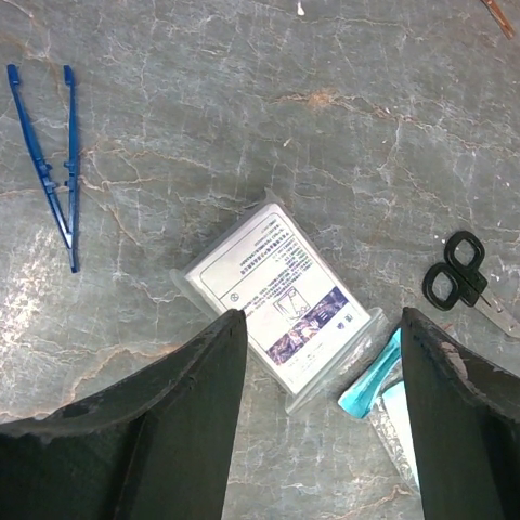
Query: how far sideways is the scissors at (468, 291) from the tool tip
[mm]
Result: right by 108
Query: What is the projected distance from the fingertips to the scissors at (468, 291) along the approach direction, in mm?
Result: 124
